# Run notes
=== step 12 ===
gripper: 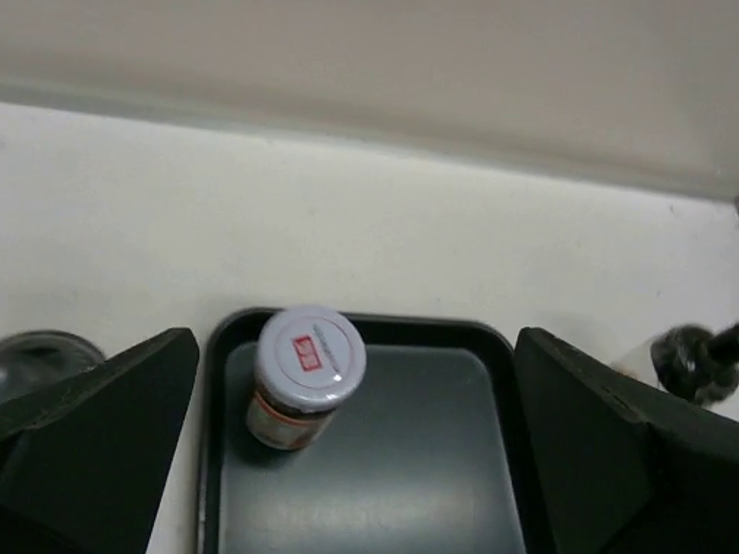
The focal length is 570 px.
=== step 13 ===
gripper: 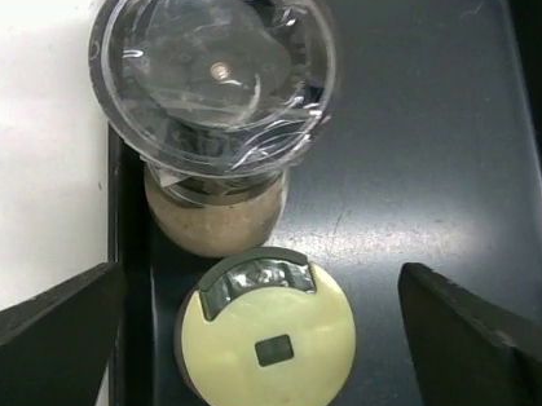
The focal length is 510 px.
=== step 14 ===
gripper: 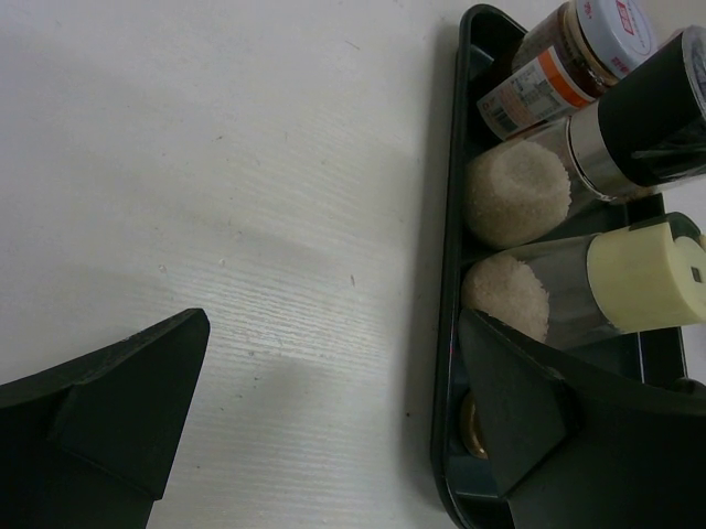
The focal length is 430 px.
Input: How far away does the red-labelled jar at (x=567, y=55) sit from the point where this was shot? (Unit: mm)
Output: 244 millimetres
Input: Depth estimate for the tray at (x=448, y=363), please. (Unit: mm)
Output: 210 millimetres
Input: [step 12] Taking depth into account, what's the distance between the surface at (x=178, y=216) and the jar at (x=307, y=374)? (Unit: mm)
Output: 210 millimetres
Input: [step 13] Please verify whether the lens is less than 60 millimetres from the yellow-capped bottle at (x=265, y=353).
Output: no
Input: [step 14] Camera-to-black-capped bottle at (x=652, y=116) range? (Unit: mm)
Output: 175 millimetres
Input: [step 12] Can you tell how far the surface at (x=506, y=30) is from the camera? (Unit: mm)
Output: 478 millimetres
